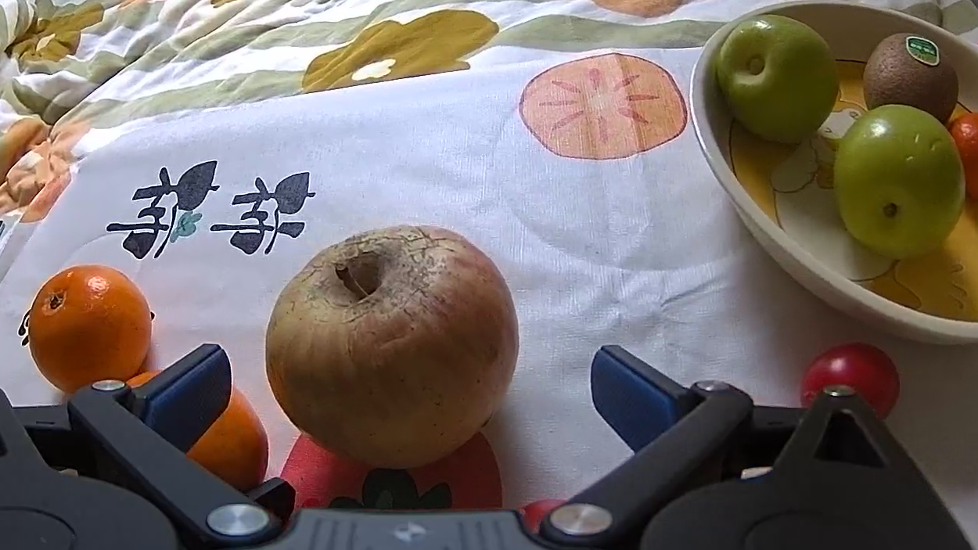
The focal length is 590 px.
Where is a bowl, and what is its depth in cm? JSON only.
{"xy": [810, 231], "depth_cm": 18.1}
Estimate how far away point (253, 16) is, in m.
0.913
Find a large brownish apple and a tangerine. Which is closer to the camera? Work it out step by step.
Large brownish apple: pixel (392, 337), depth ≈ 14.3 cm
Tangerine: pixel (88, 316), depth ≈ 20.5 cm
Compare the depths: 14.3 < 20.5
Closer to the camera: large brownish apple
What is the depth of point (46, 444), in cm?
7.4
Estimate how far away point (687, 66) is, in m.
0.274
